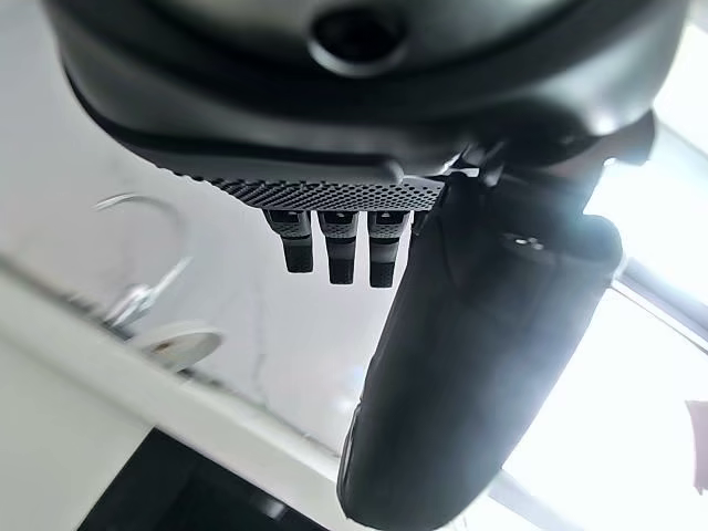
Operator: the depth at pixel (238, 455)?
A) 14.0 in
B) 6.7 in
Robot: A) 14.0 in
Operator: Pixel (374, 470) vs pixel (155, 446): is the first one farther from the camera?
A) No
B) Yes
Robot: A) No
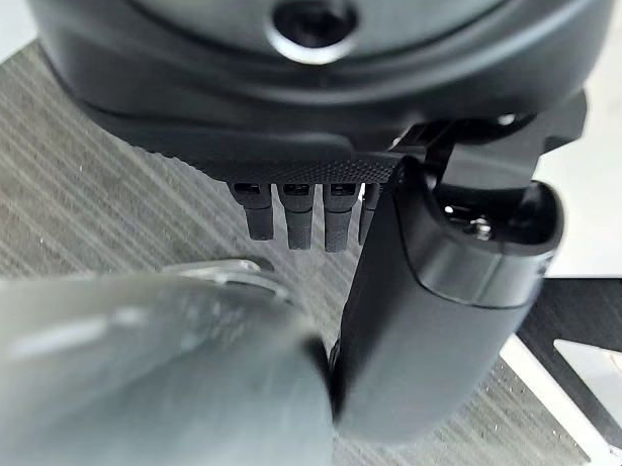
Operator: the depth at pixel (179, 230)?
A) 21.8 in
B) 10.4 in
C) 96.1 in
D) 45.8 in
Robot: A) 21.8 in
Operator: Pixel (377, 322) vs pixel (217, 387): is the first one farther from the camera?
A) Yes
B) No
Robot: B) No
